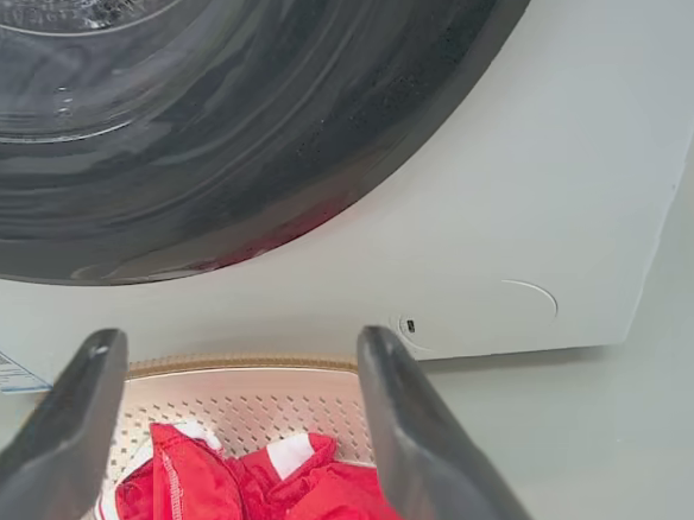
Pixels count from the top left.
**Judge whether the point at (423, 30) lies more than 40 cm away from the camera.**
No

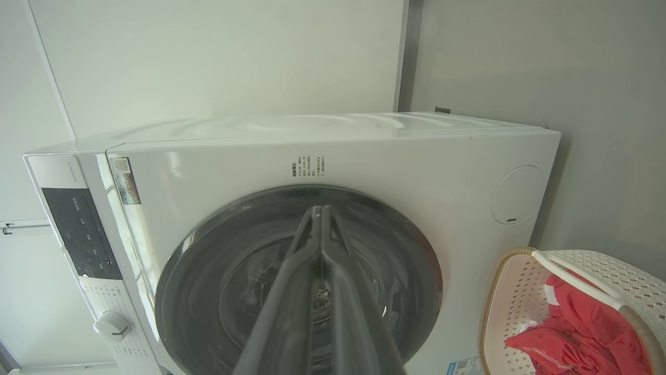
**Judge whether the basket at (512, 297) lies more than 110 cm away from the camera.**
No

